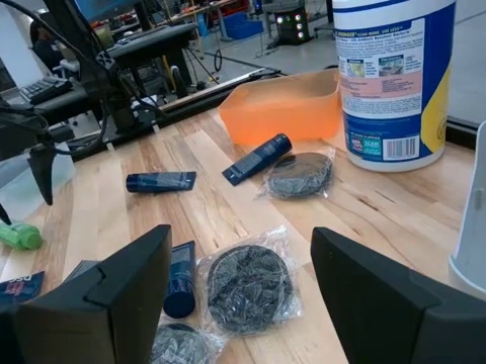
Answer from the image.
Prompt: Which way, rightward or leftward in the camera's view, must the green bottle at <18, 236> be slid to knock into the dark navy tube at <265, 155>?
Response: rightward

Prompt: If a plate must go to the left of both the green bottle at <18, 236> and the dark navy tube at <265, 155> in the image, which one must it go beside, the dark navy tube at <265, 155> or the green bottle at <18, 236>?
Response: the green bottle

